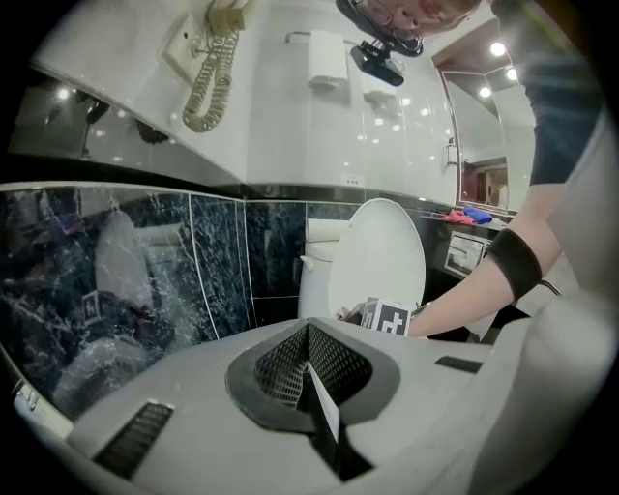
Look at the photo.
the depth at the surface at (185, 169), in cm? 14.7 cm.
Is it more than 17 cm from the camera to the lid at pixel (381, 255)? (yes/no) Yes.
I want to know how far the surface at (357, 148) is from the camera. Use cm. 50.2 cm.
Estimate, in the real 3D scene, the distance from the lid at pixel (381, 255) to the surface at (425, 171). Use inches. 22.5 in.
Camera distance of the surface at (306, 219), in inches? 21.4 in.
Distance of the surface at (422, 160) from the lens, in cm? 55.6 cm.
